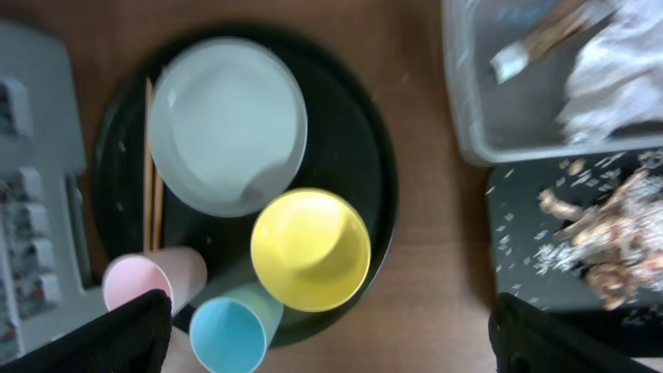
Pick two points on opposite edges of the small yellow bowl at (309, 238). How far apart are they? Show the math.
Actual size ~ 12.2 cm
Opposite edges: (311, 189), (311, 311)
Apparent size = 311 - 189 = 122 px
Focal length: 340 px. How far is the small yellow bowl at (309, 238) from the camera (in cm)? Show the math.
Depth = focal length * actual size / apparent size = 340 * 12.2 / 122 = 34.0 cm
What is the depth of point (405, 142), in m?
0.354
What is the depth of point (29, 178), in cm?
36.4
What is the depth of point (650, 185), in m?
0.311
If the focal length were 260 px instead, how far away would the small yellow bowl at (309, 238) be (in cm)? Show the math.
Depth = focal length * actual size / apparent size = 260 * 12.2 / 122 = 26.0 cm
